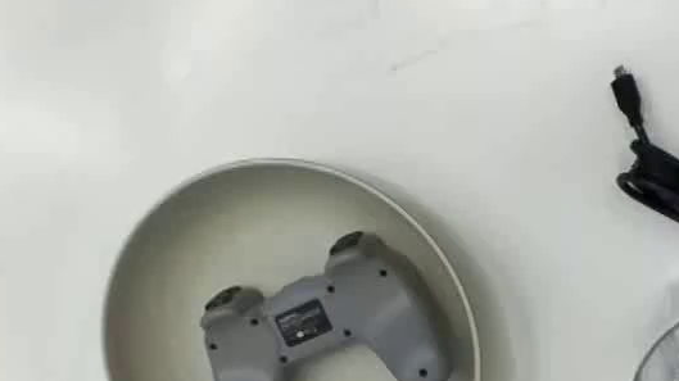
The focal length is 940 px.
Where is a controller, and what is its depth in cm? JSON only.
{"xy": [361, 303], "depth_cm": 50.5}
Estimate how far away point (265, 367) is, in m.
0.525
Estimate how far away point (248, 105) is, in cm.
53.9
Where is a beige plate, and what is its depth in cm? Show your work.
Pixel: (247, 226)
Opposite edges: (106, 309), (478, 367)
Size in the image = sqrt((478 - 106)^2 + (367 - 309)^2) = 376 px
Actual size ≈ 21.5 cm
Distance = focal length * actual size / size in the image = 940 * 21.5 / 376 = 53.8 cm
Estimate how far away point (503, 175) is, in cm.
52.0
